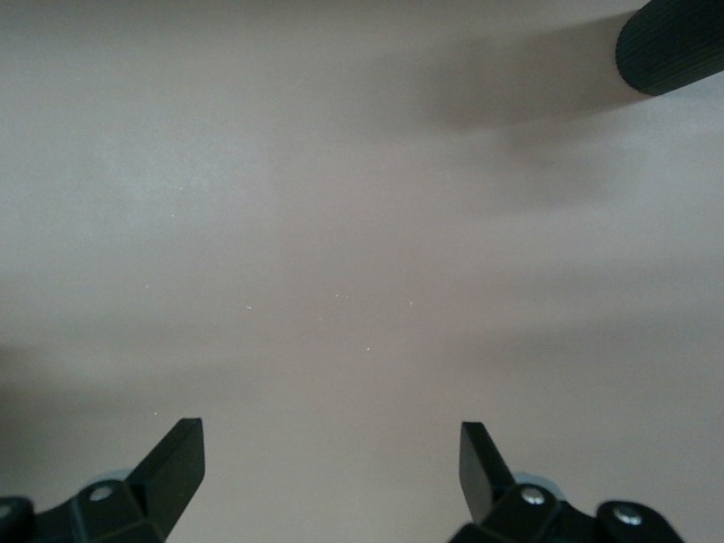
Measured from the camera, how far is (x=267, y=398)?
56.1cm

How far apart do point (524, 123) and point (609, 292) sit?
22.4cm

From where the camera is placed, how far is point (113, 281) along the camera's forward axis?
0.544 m

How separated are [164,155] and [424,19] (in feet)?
1.105

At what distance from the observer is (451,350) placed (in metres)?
0.541

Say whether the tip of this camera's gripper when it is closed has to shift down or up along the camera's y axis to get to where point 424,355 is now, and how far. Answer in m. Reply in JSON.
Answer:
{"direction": "down", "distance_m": 0.043}

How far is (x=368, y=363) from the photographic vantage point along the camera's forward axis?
21.57 inches

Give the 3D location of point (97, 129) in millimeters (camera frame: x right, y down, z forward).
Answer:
(-316, -170, 514)

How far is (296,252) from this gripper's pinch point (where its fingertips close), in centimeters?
38.1

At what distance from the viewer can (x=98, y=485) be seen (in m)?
0.112

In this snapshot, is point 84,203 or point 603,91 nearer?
point 603,91

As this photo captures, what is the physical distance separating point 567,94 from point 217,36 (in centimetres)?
40.0

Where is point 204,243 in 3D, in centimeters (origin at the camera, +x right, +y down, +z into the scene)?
(-19.5, -3.6, 53.2)

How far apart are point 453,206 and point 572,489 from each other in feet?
1.312

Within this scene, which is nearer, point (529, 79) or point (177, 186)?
point (529, 79)

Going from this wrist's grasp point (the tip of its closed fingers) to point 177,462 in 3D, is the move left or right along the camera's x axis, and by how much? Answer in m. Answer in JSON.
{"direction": "left", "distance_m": 0.045}

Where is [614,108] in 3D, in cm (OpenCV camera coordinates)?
(28.1, -18.6, 48.8)

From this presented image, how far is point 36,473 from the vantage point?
1.942 ft

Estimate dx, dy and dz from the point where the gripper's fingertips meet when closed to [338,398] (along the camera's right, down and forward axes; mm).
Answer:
(-22, 100, 393)

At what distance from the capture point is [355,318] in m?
0.539

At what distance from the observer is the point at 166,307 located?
54.7 cm

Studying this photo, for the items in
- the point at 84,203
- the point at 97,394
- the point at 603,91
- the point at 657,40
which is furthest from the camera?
the point at 97,394

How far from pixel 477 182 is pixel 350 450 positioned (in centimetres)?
37.3

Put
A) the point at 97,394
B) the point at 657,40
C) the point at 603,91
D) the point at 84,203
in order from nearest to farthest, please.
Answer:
1. the point at 657,40
2. the point at 603,91
3. the point at 84,203
4. the point at 97,394

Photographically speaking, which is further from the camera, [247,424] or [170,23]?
[247,424]

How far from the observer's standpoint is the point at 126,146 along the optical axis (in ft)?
1.693

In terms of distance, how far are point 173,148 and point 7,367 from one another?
0.367 m
